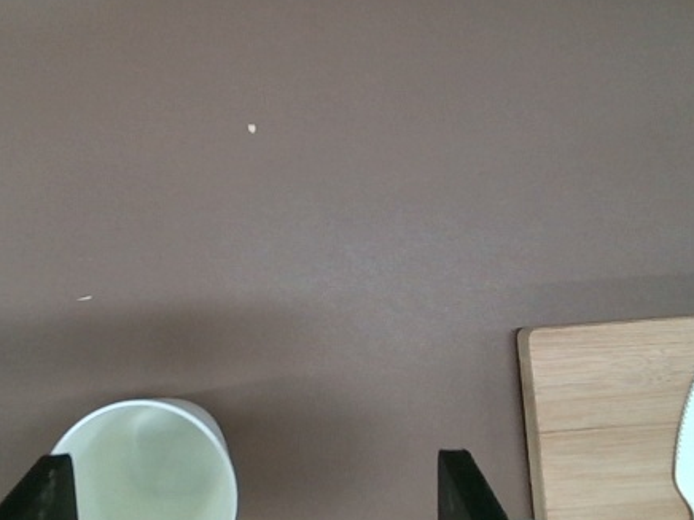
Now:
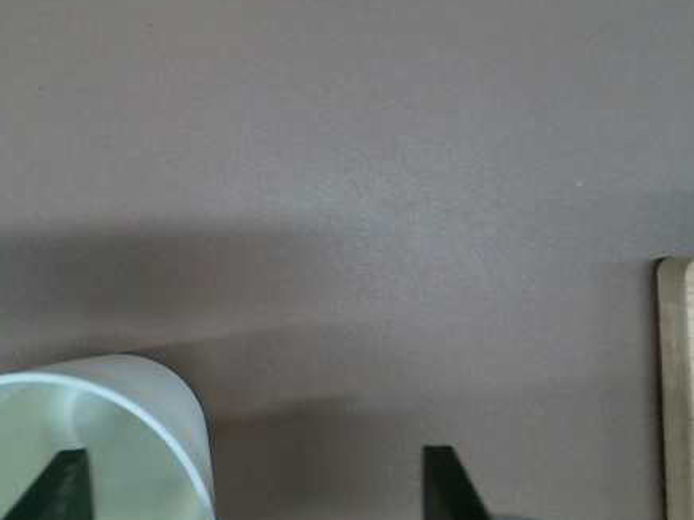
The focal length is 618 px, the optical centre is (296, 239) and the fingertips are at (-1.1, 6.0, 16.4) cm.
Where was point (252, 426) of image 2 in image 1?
[256, 445]
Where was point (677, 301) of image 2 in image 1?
[526, 356]
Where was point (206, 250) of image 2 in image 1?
[224, 329]
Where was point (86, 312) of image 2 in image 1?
[147, 371]
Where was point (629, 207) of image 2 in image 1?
[497, 295]
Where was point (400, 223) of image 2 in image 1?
[348, 309]
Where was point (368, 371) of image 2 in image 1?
[331, 406]
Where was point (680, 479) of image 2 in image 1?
[536, 473]
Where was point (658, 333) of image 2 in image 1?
[519, 377]
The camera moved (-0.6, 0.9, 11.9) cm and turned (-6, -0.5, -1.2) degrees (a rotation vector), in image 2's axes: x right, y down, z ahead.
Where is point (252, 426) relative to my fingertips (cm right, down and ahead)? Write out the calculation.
In image 1: (256, 445)
Lens distortion: small
Corrected for the turn = (256, 445) rotated by (6, 0.5, 1.2) degrees = (259, 374)
Shift in y = 374 - 426 = -52 px
Pixels from centre = 374 - 239 = 135 px
Depth = (focal length * move down - pixels from centre * move ahead) / shift = (618 * 0.9 - 135 * 11.9) / (-52) = (556.2 - 1606.5) / (-52) = -1050.3 / (-52) = 20.2 cm
Right of the camera = (x - centre x) * depth / focal length = (252 - 296) * 20.2 / 618 = -1.4 cm
Down from the camera = (y - centre y) * depth / focal length = (426 - 239) * 20.2 / 618 = 6.1 cm
From the fingertips = (right, down, depth) - fingertips = (-1.4, 6.1, 20.2) - (-1.1, 6.0, 16.4) = (-0.3, 0.1, 3.8) cm
Would the fingertips close on that exact spot? no
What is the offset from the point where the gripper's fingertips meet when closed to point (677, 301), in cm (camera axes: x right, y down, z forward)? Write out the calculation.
In image 1: (526, 356)
Lens distortion: small
Corrected for the turn = (526, 356) rotated by (6, 0.5, 1.2) degrees = (527, 295)
Shift in x = 527 - 677 = -150 px
Pixels from centre = 527 - 296 = 231 px
Depth = (focal length * move right - pixels from centre * move ahead) / shift = (618 * (-0.6) - 231 * 11.9) / (-150) = (-370.8 - 2748.9) / (-150) = -3119.7 / (-150) = 20.8 cm
Right of the camera: about 13.0 cm
Down from the camera: about 2.1 cm
From the fingertips = (right, down, depth) - fingertips = (13.0, 2.1, 20.8) - (-1.1, 6.0, 16.4) = (14.1, -3.9, 4.4) cm
Would the fingertips close on that exact spot? no
